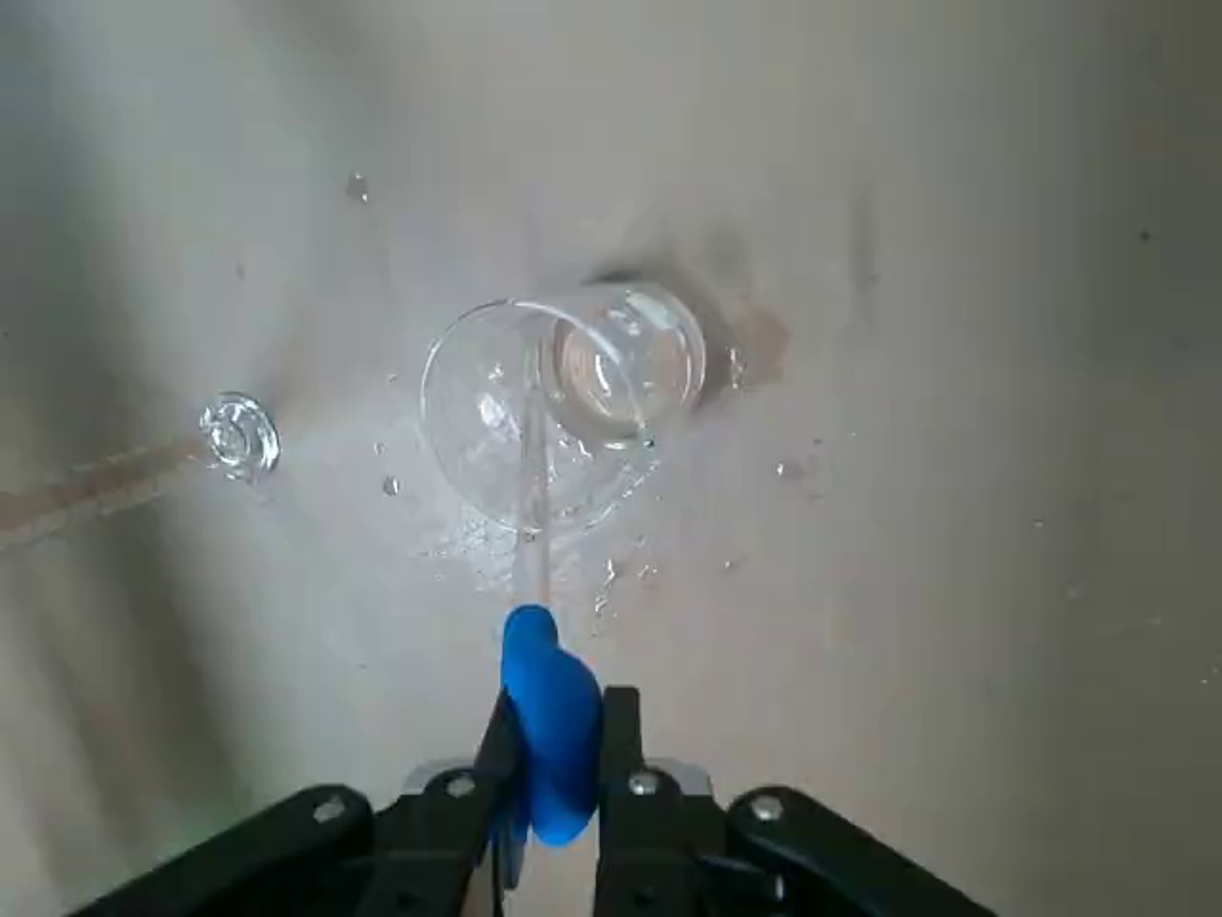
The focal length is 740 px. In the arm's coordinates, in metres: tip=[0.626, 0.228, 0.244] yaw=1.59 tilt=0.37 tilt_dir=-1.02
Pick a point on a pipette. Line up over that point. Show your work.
Pipette: at (543, 660)
Where the gripper would land: (751, 432)
Gap right in the picture ≈ -0.001 m
Gap up in the picture ≈ 0.022 m, after correcting for the viewing angle (in raw pixels, the point is below the landing spot)
Picture right, in the arm's axes = (cos(yaw), sin(yaw)) = (cos(1.59), sin(1.59)) = (-0.019, 1.000)
Picture up, in the arm's axes = (-sin(yaw), cos(yaw)) = (-1.000, -0.019)
Move = gap right * picture right + gap up * picture up = -0.001 * (-0.019, 1.000) + 0.022 * (-1.000, -0.019) = (-0.022, -0.001) m
New position = tip + move = (0.626, 0.228) + (-0.022, -0.001) = (0.604, 0.227) m
Distance to move = sqrt((-0.022)^2 + (-0.001)^2) = 0.022 m
Lined up before moving (within 0.02 m)? 0.022 >= 0.02, so no
